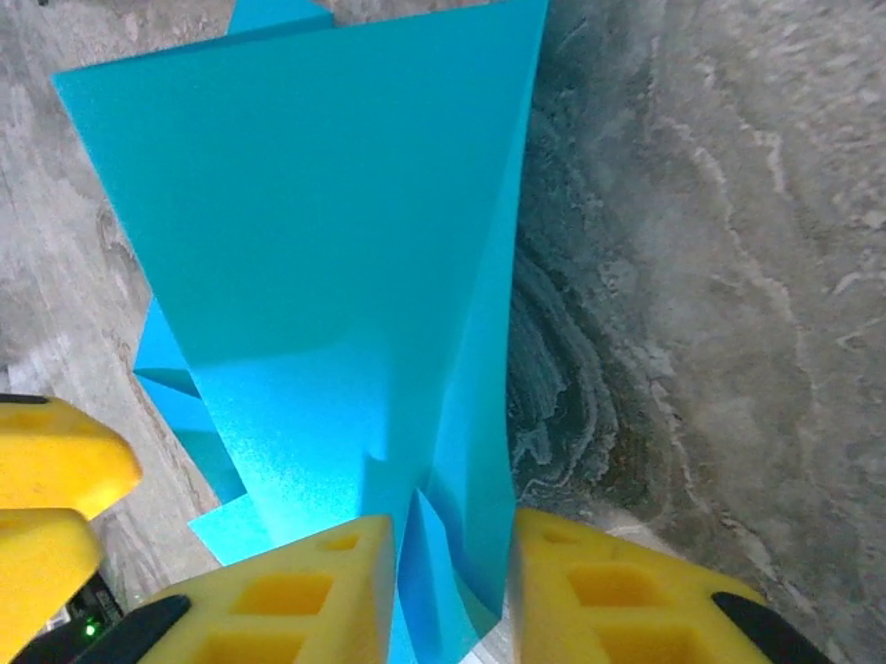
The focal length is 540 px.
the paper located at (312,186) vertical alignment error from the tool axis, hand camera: 2 inches up.
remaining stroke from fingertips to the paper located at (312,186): 1 inch.
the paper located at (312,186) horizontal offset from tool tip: 1 inch to the left.
